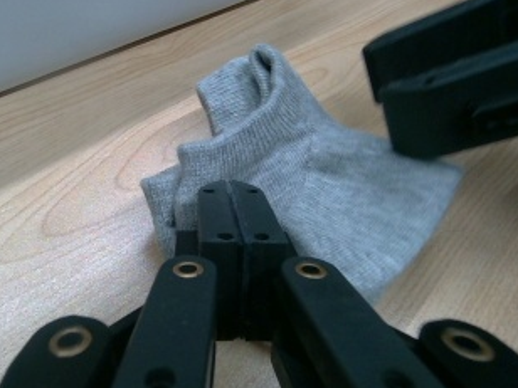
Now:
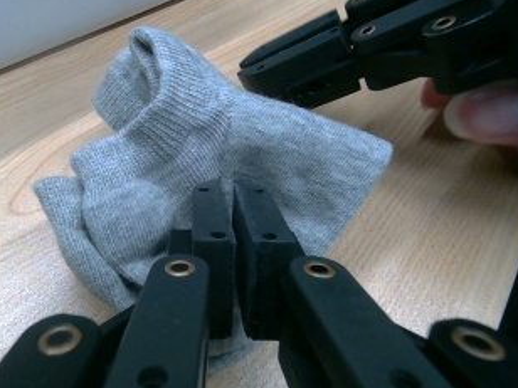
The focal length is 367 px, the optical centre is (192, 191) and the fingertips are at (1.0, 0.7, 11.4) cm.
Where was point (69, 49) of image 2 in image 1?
[157, 40]
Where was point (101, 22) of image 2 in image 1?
[185, 17]
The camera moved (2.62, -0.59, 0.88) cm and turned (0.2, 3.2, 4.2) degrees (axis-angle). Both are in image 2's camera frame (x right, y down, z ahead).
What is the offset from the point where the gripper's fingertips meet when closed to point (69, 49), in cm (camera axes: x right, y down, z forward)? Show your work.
Same point in image 1: (157, 40)
Lens distortion: small
With the camera's turn undone = (157, 40) rotated by (-0.2, -3.2, -4.2) degrees = (125, 44)
Disparity in x = 125 - 69 = 56 px
Pixels from centre = 125 - 192 = -67 px
Depth = (focal length · move right - pixels from centre · move ahead) / disparity = (367 · 2.62 - (-67) · 0.88) / 56 = (961.54 - (-58.96)) / 56 = 1020.5 / 56 = 18.2 cm
Right of the camera = (x - centre x) · depth / focal length = (69 - 192) · 18.2 / 367 = -6.1 cm
Down from the camera = (y - centre y) · depth / focal length = (49 - 191) · 18.2 / 367 = -7.0 cm
From the fingertips = (right, down, depth) - fingertips = (-6.1, -7.0, 18.2) - (1.0, 0.7, 11.4) = (-7.1, -7.7, 6.8) cm
Between the fingers? no
